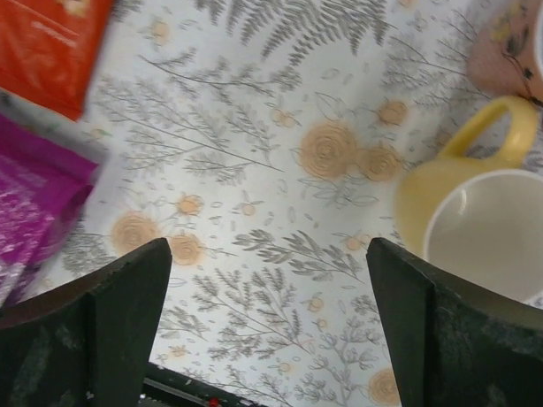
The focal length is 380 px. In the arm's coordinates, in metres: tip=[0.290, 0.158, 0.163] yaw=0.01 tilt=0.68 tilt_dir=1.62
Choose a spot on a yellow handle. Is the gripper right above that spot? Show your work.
Yellow handle: at (510, 103)
Going straight down, the gripper lands at: (278, 184)
Gap right in the picture ≈ 0.126 m
Gap up in the picture ≈ 0.057 m
Picture right, in the arm's axes = (cos(yaw), sin(yaw)) = (cos(0.01), sin(0.01)) = (1.000, 0.010)
Picture up, in the arm's axes = (-sin(yaw), cos(yaw)) = (-0.010, 1.000)
Move = gap right × picture right + gap up × picture up = 0.126 × (1.000, 0.010) + 0.057 × (-0.010, 1.000) = (0.125, 0.058) m
New position = tip + move = (0.290, 0.158) + (0.125, 0.058) = (0.415, 0.216) m
Length of the move = √(0.125² + 0.058²) = 0.138 m
Lined up (within 0.02 m)? 0.138 ≥ 0.02, so no
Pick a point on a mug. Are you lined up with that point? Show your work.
Mug: at (484, 216)
Going straight down, the gripper lands at: (278, 184)
Gap right in the picture ≈ 0.151 m
Gap up in the picture ≈ -0.020 m
Picture right, in the arm's axes = (cos(yaw), sin(yaw)) = (cos(0.01), sin(0.01)) = (1.000, 0.010)
Picture up, in the arm's axes = (-sin(yaw), cos(yaw)) = (-0.010, 1.000)
Move = gap right × picture right + gap up × picture up = 0.151 × (1.000, 0.010) + (-0.020) × (-0.010, 1.000) = (0.151, -0.018) m
New position = tip + move = (0.290, 0.158) + (0.151, -0.018) = (0.441, 0.140) m
Length of the move = √(0.151² + (-0.018)²) = 0.152 m
Lined up (within 0.02 m)? 0.152 ≥ 0.02, so no
